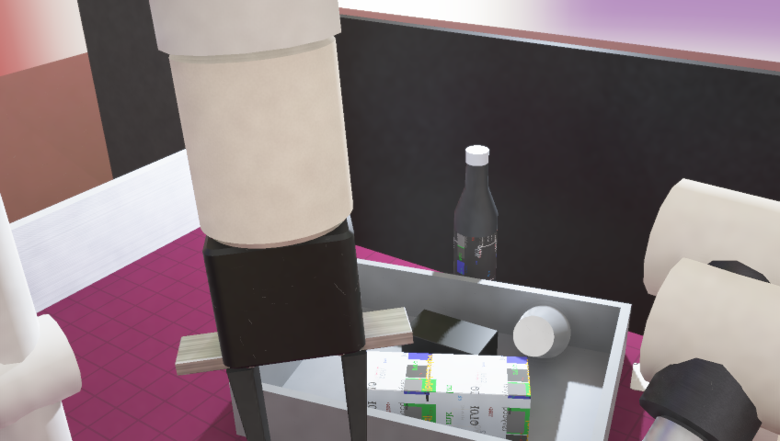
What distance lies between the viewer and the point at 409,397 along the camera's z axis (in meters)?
0.877

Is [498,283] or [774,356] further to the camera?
[498,283]

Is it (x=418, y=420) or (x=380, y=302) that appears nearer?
(x=418, y=420)

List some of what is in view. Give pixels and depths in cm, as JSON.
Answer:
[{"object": "box", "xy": [453, 390], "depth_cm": 87.0}]

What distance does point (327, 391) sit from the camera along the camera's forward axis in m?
0.979

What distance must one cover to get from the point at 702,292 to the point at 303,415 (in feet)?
1.583

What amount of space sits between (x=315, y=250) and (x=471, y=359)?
2.181 ft

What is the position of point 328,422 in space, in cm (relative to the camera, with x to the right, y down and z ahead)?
(-6.5, 21.6, 85.7)

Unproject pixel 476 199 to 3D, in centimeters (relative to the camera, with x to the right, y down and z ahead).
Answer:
(11.6, -2.8, 107.3)

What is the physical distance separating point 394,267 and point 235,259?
2.703ft

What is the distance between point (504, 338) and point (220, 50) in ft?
2.861

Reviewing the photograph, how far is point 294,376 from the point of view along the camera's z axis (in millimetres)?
1008

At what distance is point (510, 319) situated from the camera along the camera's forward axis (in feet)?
3.491

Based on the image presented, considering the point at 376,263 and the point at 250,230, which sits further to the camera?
the point at 376,263

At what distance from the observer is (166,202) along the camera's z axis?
4.323ft

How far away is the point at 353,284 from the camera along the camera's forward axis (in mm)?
290

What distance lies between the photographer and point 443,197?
58.76 inches

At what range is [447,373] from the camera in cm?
89.8
